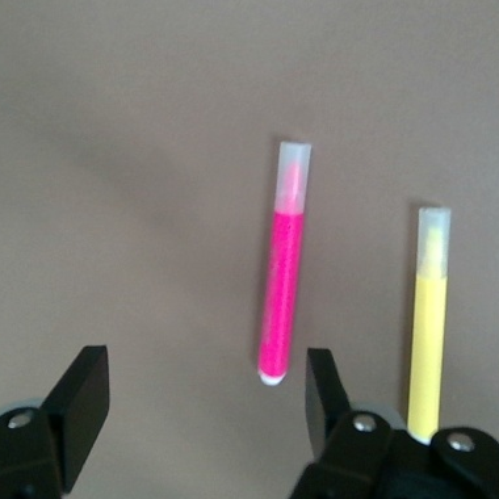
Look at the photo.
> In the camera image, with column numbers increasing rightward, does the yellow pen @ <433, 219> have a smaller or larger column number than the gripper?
larger
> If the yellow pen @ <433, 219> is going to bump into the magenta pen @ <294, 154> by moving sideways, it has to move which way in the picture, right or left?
left
